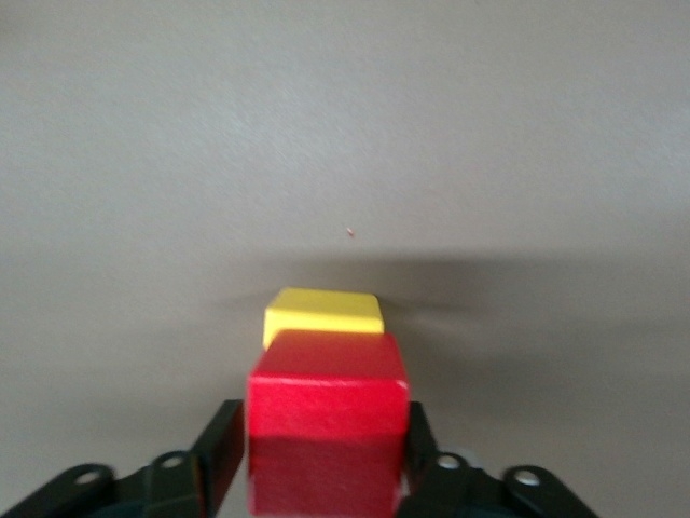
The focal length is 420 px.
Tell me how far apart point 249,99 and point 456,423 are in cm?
19.9

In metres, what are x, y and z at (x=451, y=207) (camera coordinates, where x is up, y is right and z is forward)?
(0.028, 0.051, 0.209)

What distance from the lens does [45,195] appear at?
0.208m

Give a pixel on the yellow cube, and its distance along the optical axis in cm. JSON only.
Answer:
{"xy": [323, 312], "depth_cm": 17.5}

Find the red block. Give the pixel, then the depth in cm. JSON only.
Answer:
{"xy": [329, 417], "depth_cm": 12.9}

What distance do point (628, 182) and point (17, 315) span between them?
320 millimetres

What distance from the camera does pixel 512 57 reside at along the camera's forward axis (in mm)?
197

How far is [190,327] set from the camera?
0.718 feet

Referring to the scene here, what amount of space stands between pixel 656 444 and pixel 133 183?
31.0cm

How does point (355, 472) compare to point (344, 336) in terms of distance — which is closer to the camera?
point (355, 472)

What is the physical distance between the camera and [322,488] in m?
0.133

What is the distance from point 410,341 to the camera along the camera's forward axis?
0.219 m

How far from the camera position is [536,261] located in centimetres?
21.2

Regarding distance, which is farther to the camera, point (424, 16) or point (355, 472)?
point (424, 16)

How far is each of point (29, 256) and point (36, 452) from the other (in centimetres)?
11.0

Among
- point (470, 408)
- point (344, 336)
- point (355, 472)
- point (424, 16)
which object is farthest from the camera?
point (470, 408)

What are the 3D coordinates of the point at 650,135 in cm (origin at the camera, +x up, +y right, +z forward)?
(6.2, 14.7, 20.2)

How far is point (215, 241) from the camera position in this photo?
212 millimetres

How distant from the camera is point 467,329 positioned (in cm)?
21.8
